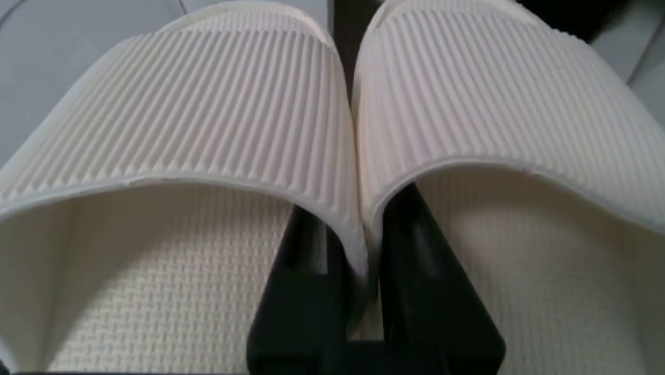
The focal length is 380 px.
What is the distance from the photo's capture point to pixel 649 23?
417mm

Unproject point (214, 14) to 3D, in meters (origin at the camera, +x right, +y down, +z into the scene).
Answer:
(-0.052, -0.076, 0.164)

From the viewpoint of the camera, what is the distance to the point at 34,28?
0.954 metres

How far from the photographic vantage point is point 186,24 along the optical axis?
0.511 feet

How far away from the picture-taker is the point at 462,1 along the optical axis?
0.162 metres

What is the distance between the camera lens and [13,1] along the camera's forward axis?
38.91 inches

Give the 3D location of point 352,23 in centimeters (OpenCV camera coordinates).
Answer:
(2.5, -20.7, 47.4)

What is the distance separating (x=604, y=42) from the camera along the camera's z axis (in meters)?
0.415

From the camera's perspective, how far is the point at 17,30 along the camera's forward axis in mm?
953

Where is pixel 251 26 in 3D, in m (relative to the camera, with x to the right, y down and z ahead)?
(-0.034, -0.068, 0.157)

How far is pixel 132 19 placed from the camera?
3.127 feet

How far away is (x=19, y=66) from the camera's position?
0.913 meters
